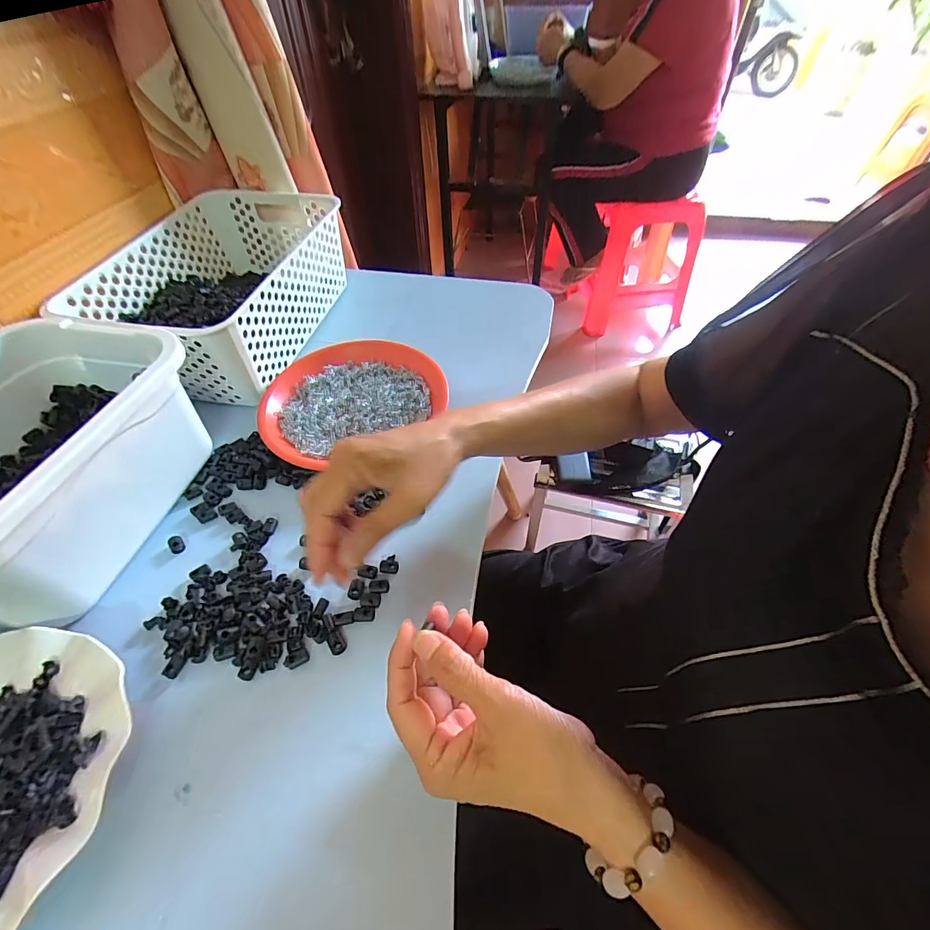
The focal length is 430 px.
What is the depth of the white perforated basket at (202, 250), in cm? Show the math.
Opposite edges: (46, 302), (336, 302)
Actual span ≈ 36.0 cm
Span in the image = 336 - 46 = 290 px
Distance = focal length · actual span / span in the image = 430 · 36.0 / 290 = 53.4 cm
